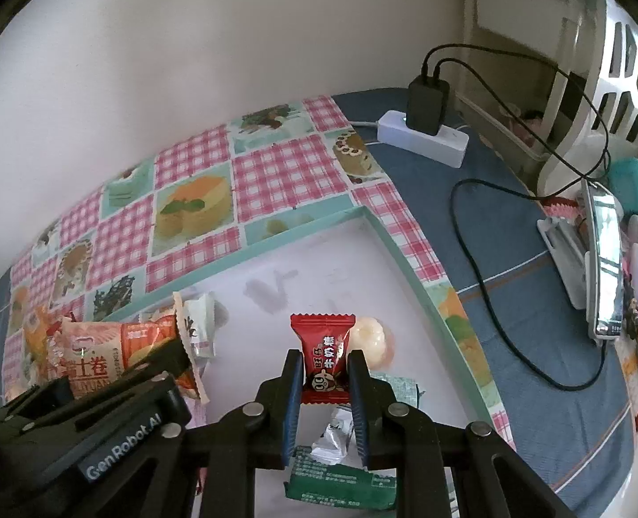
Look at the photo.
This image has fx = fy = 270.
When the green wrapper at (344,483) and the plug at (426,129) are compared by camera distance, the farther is the plug.
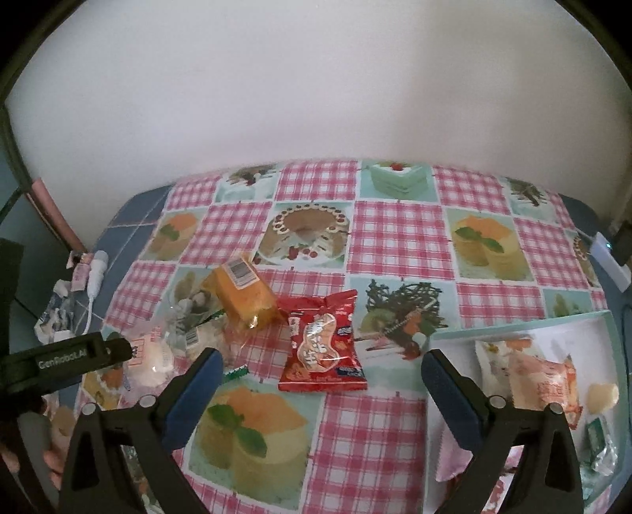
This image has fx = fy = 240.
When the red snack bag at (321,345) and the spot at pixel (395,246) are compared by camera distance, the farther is the spot at pixel (395,246).
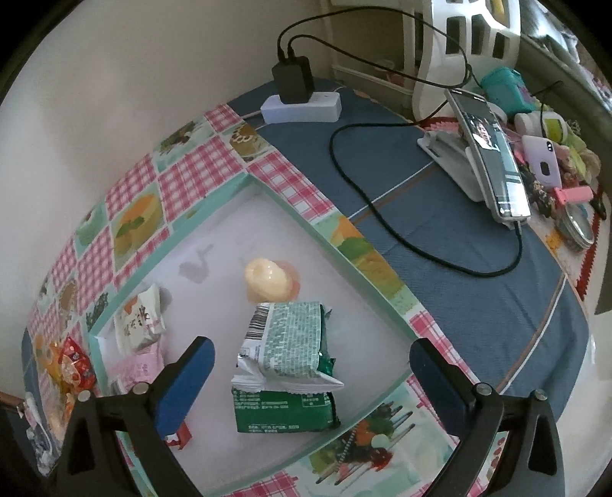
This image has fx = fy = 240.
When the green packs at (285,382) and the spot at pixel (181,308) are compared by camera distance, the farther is the spot at pixel (181,308).
